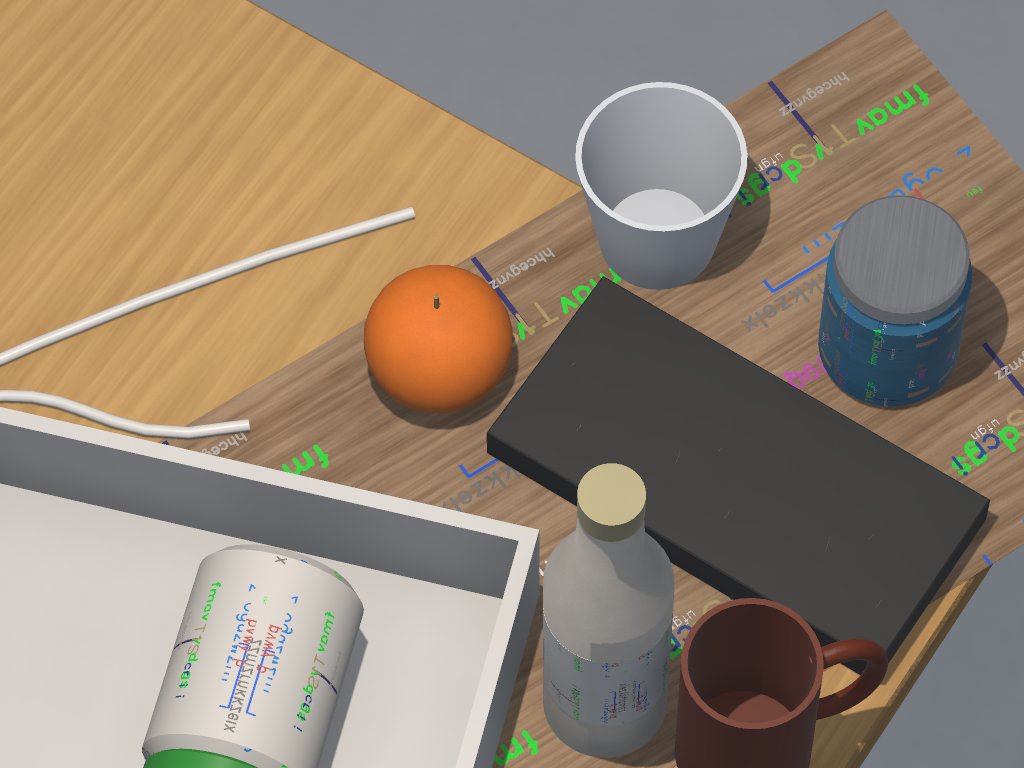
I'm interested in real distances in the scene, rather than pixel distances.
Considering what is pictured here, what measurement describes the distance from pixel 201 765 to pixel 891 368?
0.40m

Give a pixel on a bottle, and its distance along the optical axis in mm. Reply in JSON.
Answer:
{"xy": [607, 621], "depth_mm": 1953}

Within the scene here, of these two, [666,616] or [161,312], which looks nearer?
[666,616]

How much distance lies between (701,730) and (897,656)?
14.8 cm

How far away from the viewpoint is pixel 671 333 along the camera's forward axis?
216.2 cm

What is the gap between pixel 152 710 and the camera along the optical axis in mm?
2095

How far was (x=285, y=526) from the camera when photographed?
2109 millimetres

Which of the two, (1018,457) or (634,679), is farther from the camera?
(1018,457)

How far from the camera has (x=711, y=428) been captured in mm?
2138

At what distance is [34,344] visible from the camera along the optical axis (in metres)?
2.18

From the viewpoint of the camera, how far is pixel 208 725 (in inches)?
78.88

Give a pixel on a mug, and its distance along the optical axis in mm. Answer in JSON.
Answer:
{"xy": [761, 684], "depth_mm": 2085}

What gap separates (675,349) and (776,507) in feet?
0.33

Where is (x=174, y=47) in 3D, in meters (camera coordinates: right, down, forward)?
(-0.176, -0.176, 2.268)

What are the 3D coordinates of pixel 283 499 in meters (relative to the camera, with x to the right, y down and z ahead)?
(-0.109, 0.055, 2.081)

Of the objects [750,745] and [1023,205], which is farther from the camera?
[1023,205]

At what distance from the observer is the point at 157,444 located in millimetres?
2079

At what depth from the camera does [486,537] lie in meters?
2.06

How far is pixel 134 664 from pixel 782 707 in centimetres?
31.4
